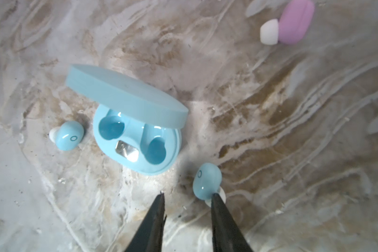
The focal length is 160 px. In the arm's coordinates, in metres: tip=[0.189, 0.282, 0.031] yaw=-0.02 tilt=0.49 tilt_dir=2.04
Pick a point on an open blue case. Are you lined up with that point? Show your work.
Open blue case: at (137, 141)
Going straight down, the gripper lands at: (191, 189)
Offset right in the picture ≈ -0.029 m
Offset up in the picture ≈ 0.033 m
Picture right, in the arm's axes = (cos(yaw), sin(yaw)) = (cos(-0.02), sin(-0.02)) = (1.000, -0.020)
Picture up, in the arm's axes = (-sin(yaw), cos(yaw)) = (0.020, 1.000)
Move = offset right × picture right + offset up × picture up = -0.029 × (1.000, -0.020) + 0.033 × (0.020, 1.000) = (-0.028, 0.034) m
Target = tip + move = (0.189, 0.282) + (-0.028, 0.034) = (0.161, 0.316) m
Distance to move = √((-0.028)² + 0.034²) = 0.044 m
Lined up (within 0.02 m)? 0.044 ≥ 0.02, so no
